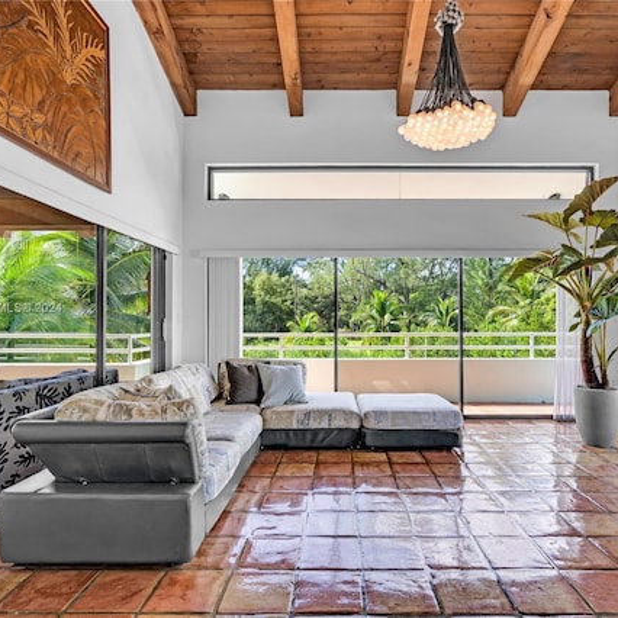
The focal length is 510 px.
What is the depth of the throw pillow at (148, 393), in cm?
335.4
